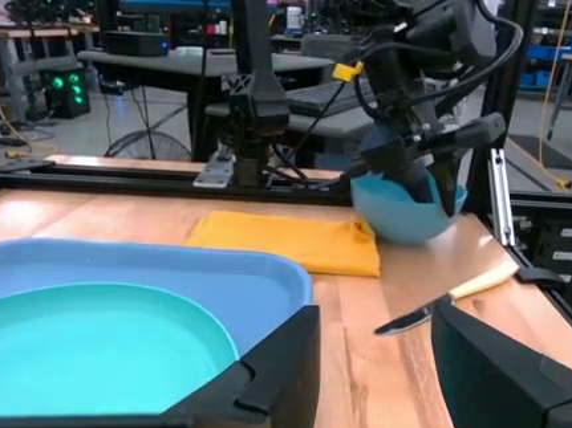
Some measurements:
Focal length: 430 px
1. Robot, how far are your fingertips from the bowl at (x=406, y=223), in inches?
About 16.7 inches.
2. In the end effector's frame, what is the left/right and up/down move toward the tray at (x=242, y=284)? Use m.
0.105 metres to the left; 0.138 metres down.
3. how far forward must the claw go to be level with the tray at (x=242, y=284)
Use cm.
About 30.9 centimetres.
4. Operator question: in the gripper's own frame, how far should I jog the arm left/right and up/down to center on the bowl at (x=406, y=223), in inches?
3.1 inches to the right; 4.0 inches down.
